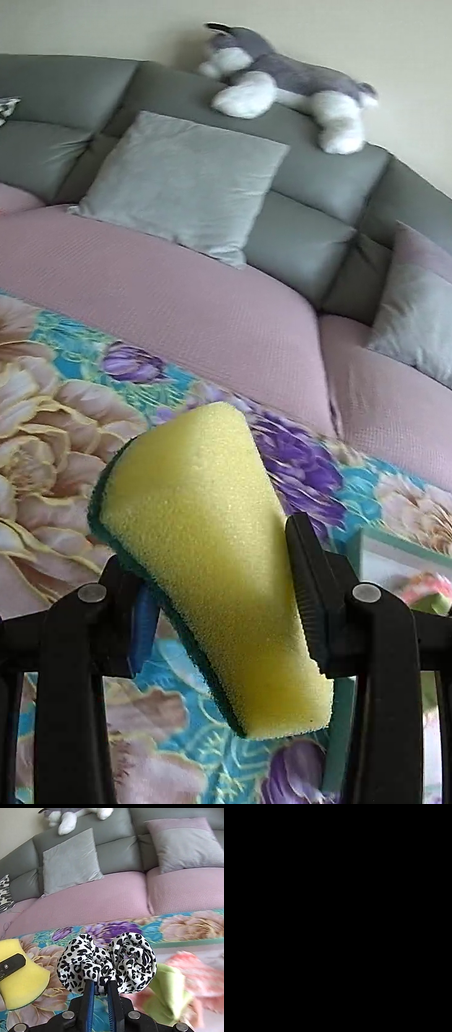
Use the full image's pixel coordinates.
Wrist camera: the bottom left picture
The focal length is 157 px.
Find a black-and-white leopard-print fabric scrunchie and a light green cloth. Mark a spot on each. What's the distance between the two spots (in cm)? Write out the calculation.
Black-and-white leopard-print fabric scrunchie: at (106, 965), depth ≈ 13.0 cm
Light green cloth: at (169, 993), depth ≈ 16.8 cm
Difference in the image plane ≈ 9.0 cm
Depth difference = 16.8 - 13.0 = 3.8 cm
Straight-line distance = sqrt(difference in the image plane^2 + depth difference^2) = sqrt(9.0^2 + 3.8^2) = 9.8 cm
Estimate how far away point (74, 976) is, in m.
0.130
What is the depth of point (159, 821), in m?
0.647
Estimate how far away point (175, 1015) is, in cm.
16.0
